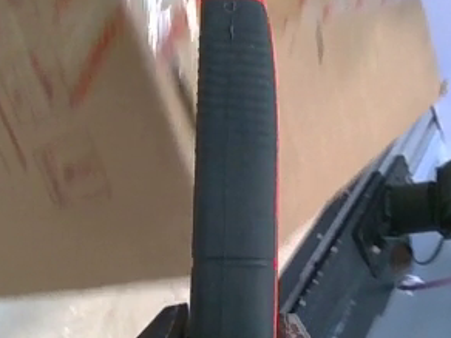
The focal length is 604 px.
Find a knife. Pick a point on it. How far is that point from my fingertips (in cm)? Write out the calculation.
Where the fingertips would meet: pixel (231, 325), depth ≈ 14.8 cm
Knife: pixel (232, 160), depth ≈ 12.0 cm
Forward = object depth − fingertip depth = 12.0 − 14.8 = -2.8 cm
Right of the fingertips ≈ 0.2 cm
Down from the fingertips ≈ -3.8 cm
Total distance = √(forward² + right² + down²) = √((-2.8)² + 0.2² + (-3.8)²) = 4.7 cm
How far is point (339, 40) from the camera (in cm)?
27.7
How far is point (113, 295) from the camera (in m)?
0.40
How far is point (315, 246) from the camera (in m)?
0.62
